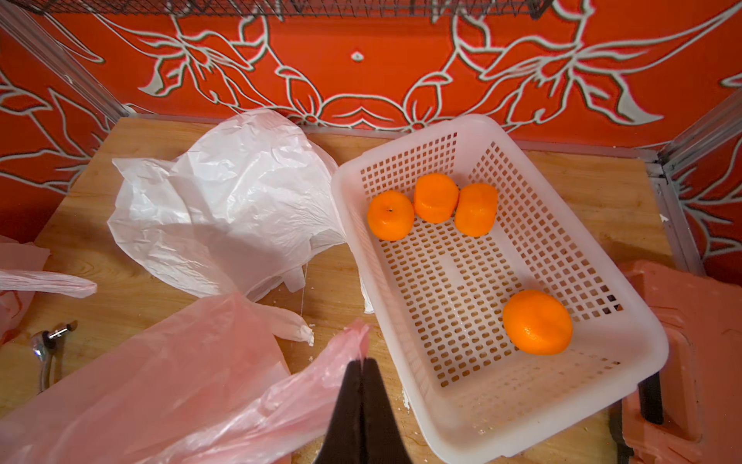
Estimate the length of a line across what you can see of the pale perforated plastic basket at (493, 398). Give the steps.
Actual size ≈ 27.2 cm
Opposite edges: (382, 332), (585, 229)
Size in the image = √((585 − 382)² + (332 − 229)²) = 228 px
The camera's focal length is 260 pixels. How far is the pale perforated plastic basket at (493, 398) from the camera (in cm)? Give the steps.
Depth = focal length × actual size ÷ size in the image = 260 × 27.2 ÷ 228 = 31.0 cm
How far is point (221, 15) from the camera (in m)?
0.421
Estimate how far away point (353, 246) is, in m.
0.330
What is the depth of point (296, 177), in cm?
47.5
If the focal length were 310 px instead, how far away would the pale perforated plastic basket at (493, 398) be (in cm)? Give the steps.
Depth = focal length × actual size ÷ size in the image = 310 × 27.2 ÷ 228 = 37.0 cm
